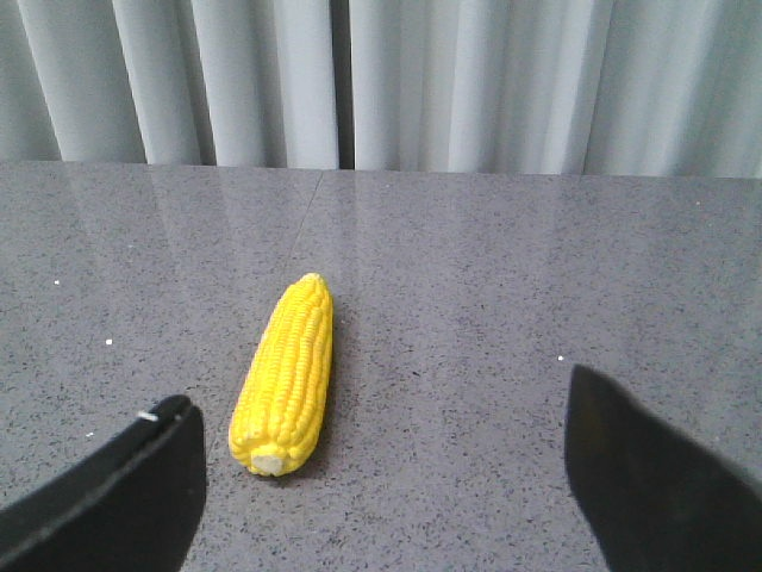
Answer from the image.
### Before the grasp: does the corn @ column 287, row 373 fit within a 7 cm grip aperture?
yep

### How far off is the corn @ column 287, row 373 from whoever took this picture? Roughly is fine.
35 cm

